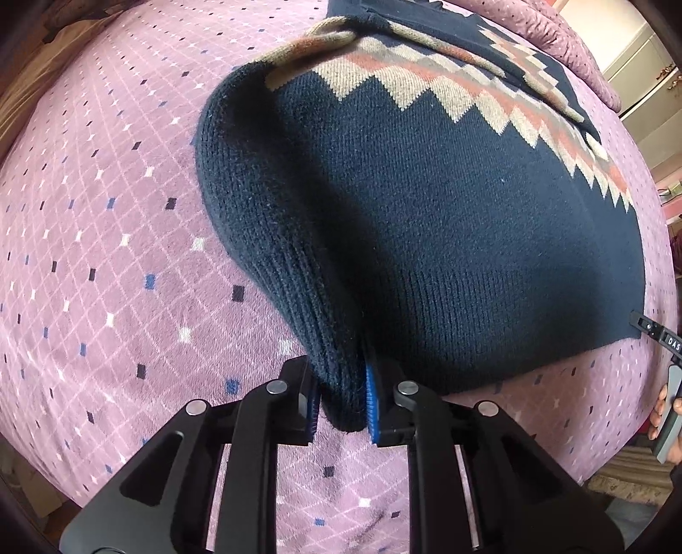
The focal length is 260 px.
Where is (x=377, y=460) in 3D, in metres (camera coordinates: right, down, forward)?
(0.020, 0.100, 0.114)

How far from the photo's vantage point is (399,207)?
0.446 feet

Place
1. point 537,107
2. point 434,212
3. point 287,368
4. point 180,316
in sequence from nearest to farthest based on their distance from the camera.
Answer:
point 287,368, point 180,316, point 434,212, point 537,107

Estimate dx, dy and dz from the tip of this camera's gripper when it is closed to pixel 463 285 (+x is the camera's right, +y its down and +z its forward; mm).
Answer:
(67, -28, 2)

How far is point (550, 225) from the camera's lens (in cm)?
14.9

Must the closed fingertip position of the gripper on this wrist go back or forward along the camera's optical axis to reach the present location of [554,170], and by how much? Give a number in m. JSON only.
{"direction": "forward", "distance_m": 0.029}

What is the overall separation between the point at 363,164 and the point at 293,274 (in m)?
0.080

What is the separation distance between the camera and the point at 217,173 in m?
0.093

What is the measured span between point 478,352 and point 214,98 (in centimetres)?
19.2

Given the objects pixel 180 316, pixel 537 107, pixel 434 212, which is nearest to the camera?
pixel 180 316

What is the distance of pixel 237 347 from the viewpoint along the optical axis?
11.5cm

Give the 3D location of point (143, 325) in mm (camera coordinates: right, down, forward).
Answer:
(-103, 27, 108)

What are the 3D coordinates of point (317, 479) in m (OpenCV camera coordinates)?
(-0.012, 0.109, 0.108)

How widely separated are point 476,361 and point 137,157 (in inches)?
9.93

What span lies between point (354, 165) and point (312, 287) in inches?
3.04

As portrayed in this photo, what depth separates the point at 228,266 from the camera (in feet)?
0.406

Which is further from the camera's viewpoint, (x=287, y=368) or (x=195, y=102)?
(x=195, y=102)

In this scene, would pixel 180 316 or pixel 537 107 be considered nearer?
pixel 180 316

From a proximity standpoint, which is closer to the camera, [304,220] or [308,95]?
[304,220]

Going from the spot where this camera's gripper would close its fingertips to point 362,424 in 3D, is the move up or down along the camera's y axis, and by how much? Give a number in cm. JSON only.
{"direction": "down", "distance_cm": 3.0}

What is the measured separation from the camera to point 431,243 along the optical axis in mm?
135

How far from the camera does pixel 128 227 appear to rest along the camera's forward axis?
4.65 inches

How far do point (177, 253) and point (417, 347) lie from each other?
0.434 ft

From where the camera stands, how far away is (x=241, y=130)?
4.05 inches

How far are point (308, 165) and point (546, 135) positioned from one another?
242 mm

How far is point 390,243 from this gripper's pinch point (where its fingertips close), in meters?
0.056

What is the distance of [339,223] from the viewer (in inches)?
5.04
